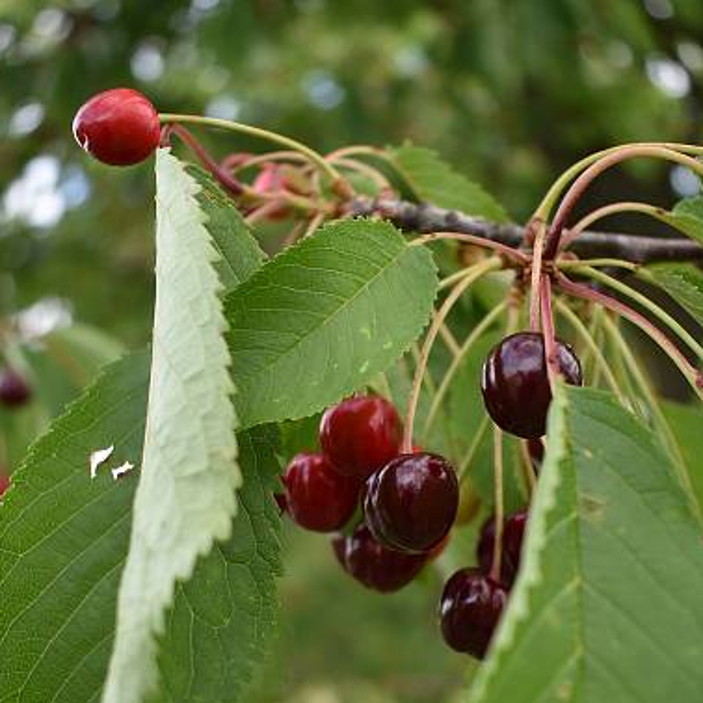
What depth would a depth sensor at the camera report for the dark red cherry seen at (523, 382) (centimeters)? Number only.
28.3
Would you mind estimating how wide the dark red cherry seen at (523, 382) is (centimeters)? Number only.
1.9
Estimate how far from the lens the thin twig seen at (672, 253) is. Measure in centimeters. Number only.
35.3
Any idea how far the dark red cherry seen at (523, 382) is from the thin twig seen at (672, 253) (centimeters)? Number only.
8.8
